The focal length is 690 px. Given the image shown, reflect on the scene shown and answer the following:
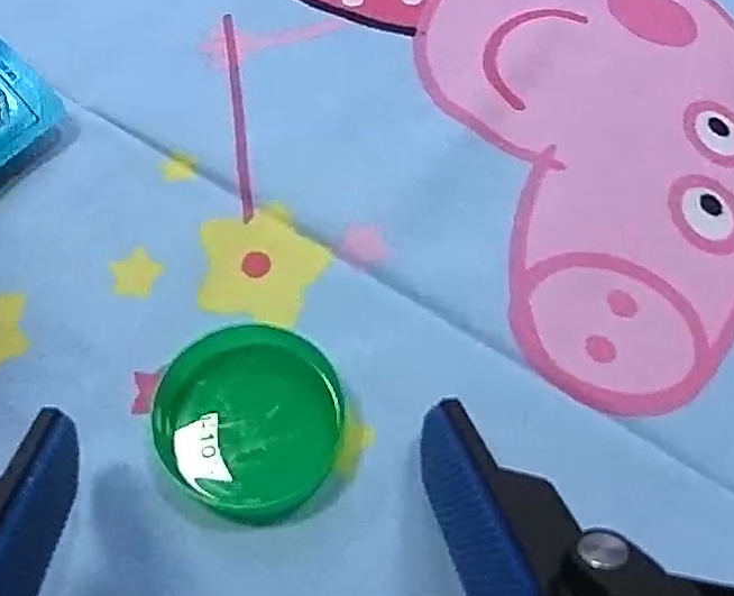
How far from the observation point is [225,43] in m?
0.188

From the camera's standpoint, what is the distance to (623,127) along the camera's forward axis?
0.170 metres

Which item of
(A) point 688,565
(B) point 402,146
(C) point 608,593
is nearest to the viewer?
(C) point 608,593

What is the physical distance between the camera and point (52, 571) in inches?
4.71

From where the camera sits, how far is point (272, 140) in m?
0.170

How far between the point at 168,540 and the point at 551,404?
0.080 m

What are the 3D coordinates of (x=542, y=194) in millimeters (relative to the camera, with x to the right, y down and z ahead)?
(42, -24, 160)

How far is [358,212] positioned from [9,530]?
0.105 m

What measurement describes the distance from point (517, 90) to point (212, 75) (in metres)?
0.084

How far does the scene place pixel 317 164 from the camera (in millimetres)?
166

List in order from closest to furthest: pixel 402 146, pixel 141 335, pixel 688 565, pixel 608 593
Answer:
pixel 608 593
pixel 688 565
pixel 141 335
pixel 402 146

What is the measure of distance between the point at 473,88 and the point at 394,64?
0.023 meters

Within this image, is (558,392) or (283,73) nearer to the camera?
(558,392)

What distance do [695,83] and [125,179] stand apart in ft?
0.529

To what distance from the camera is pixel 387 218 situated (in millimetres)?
158

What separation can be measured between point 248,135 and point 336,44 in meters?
0.041

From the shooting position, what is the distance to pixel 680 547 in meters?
0.121

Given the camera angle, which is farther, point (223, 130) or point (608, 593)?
point (223, 130)

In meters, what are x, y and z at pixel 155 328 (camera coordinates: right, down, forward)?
(-0.046, 0.007, 0.146)

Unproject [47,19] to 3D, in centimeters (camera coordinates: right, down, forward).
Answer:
(-10.5, -9.3, 20.0)

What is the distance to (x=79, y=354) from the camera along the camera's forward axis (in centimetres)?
14.3

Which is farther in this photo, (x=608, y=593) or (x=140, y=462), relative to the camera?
(x=140, y=462)

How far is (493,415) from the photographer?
0.135 meters
